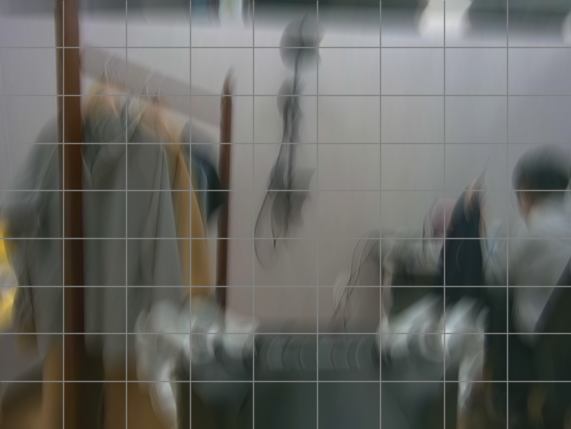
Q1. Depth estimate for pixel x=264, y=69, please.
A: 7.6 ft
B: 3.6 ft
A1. A

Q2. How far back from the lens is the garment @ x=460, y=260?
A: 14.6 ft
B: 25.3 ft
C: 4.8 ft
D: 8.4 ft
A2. C

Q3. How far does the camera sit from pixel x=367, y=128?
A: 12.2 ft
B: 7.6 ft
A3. B

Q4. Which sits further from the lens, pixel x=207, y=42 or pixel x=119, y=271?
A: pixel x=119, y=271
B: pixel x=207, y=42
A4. B

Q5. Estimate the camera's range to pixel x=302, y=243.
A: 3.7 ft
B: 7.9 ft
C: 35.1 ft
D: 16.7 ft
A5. B

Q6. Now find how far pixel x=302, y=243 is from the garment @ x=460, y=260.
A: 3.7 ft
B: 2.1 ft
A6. A

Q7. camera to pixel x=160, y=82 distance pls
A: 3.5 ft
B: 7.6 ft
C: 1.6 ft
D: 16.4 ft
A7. B

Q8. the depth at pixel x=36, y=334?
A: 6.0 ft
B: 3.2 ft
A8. B

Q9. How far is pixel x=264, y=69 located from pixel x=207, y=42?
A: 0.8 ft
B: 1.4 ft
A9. B

